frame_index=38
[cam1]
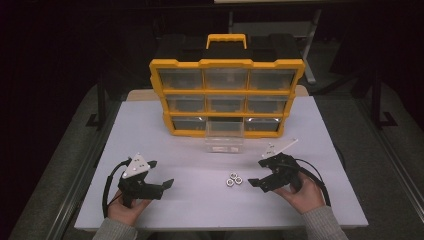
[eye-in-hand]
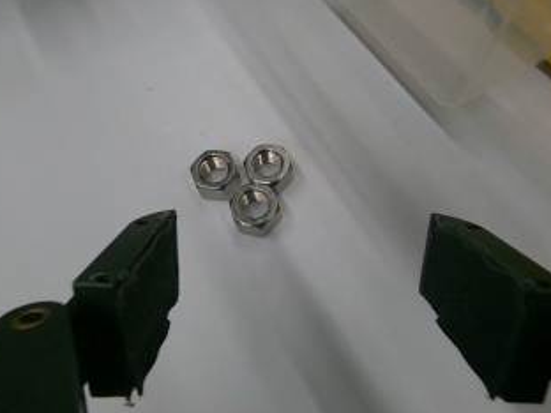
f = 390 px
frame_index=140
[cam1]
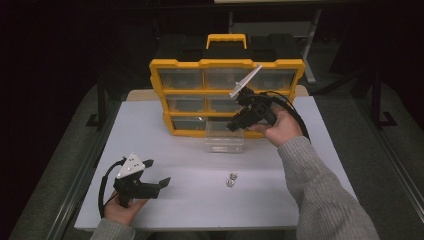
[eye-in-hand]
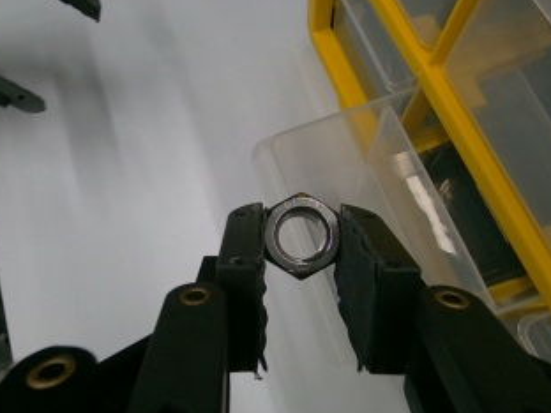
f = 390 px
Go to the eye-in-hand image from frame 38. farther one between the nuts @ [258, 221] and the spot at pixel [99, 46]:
The spot at pixel [99, 46]
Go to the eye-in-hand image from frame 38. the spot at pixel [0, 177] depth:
20.1 cm
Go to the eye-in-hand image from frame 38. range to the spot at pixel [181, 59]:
22.5 cm
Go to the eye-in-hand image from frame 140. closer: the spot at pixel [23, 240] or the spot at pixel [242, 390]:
The spot at pixel [242, 390]
